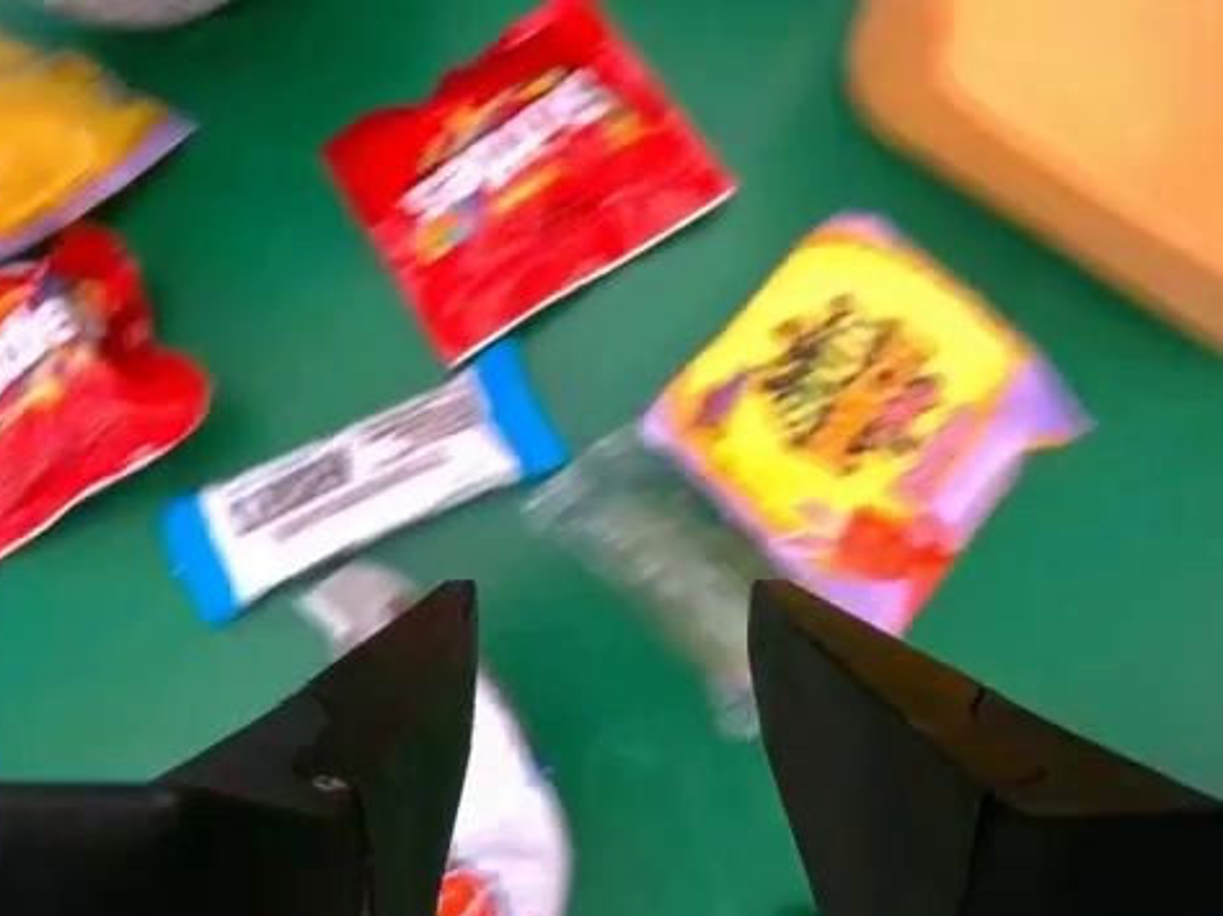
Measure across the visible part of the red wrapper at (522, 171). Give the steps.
Actual size ≈ 8.4 cm
Edges: (384, 257), (659, 87)
Size in the image = √((659 − 384)² + (257 − 87)²) = 323 px
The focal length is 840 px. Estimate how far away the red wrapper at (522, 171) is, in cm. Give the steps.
Depth = focal length × actual size ÷ size in the image = 840 × 8.4 ÷ 323 = 21.8 cm
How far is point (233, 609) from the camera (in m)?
0.196
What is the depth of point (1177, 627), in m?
0.197
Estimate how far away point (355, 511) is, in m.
0.194
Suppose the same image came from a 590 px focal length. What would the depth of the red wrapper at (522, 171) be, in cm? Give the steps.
Depth = focal length × actual size ÷ size in the image = 590 × 8.4 ÷ 323 = 15.3 cm
